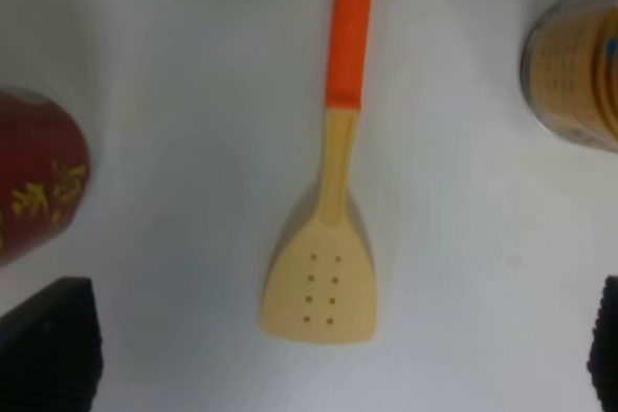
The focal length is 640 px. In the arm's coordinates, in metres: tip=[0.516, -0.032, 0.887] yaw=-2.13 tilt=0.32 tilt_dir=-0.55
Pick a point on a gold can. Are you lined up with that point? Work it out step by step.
Gold can: pixel (612, 69)
Where the gripper would land: (333, 217)
Offset right in the picture: about 0.075 m
Offset up in the picture: about 0.053 m
Picture right, in the arm's axes = (cos(yaw), sin(yaw)) = (cos(-2.13), sin(-2.13)) = (-0.531, -0.848)
Picture up, in the arm's axes = (-sin(yaw), cos(yaw)) = (0.848, -0.531)
Move = offset right * picture right + offset up * picture up = 0.075 * (-0.531, -0.848) + 0.053 * (0.848, -0.531) = (0.005, -0.092) m
New position = tip + move = (0.516, -0.032) + (0.005, -0.092) = (0.521, -0.124) m
Length of the move = sqrt(0.005^2 + (-0.092)^2) = 0.092 m
Lined up (within 0.02 m)? 0.092 >= 0.02, so no
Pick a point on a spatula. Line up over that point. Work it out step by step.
Spatula: pixel (337, 175)
Where the gripper would land: (333, 217)
Offset right in the picture: about 0.001 m
Offset up in the picture: about 0.017 m
Picture right, in the arm's axes = (cos(yaw), sin(yaw)) = (cos(-2.13), sin(-2.13)) = (-0.531, -0.848)
Picture up, in the arm's axes = (-sin(yaw), cos(yaw)) = (0.848, -0.531)
Move = offset right * picture right + offset up * picture up = 0.001 * (-0.531, -0.848) + 0.017 * (0.848, -0.531) = (0.014, -0.010) m
New position = tip + move = (0.516, -0.032) + (0.014, -0.010) = (0.530, -0.042) m
Length of the move = sqrt(0.014^2 + (-0.010)^2) = 0.017 m
Lined up already (within 0.02 m)? 0.017 < 0.02, so yes
